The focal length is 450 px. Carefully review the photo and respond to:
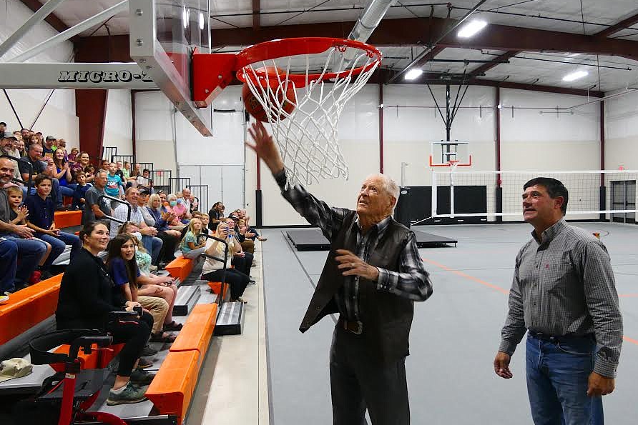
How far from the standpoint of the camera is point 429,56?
49.0 feet

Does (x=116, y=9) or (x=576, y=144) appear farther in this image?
(x=576, y=144)

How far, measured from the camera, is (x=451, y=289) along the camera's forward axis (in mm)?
7457

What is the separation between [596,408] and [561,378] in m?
0.45

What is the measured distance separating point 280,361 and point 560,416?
2790mm

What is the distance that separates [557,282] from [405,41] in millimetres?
12347

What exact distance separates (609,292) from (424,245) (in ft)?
36.6

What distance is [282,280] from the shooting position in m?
8.51

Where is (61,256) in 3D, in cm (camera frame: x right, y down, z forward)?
(-357, 61, 620)

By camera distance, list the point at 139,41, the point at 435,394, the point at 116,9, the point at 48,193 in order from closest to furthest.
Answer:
the point at 139,41
the point at 116,9
the point at 435,394
the point at 48,193

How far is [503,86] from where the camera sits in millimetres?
20350

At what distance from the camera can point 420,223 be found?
68.2ft

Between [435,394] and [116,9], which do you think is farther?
[435,394]

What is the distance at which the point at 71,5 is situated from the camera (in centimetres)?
1043

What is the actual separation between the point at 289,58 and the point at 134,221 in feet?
19.6

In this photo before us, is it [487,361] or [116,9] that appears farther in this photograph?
[487,361]

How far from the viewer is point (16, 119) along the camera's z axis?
9.79m

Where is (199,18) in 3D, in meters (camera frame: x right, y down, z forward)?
(-0.94, -1.52, 3.47)

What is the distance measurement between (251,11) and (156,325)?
9193 mm

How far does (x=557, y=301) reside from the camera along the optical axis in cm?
222

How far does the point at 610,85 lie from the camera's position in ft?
64.0

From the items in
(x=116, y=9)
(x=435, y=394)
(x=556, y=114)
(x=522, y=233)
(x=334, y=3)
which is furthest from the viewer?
(x=556, y=114)

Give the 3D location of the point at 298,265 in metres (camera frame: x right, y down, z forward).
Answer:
(-0.46, 1.20, 10.10)
